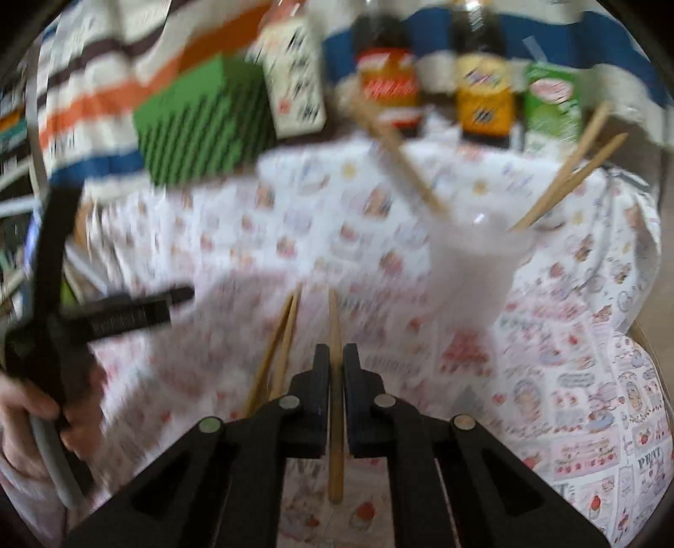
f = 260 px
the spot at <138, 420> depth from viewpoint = 159 millimeters.
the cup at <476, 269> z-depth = 170 millimeters.
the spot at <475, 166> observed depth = 198 millimeters.
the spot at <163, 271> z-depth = 399 millimeters.
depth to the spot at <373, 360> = 204 millimeters.
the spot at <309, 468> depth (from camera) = 135 millimeters.
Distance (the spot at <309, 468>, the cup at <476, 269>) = 180 millimeters.
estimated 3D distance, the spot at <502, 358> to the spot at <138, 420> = 328 millimeters.
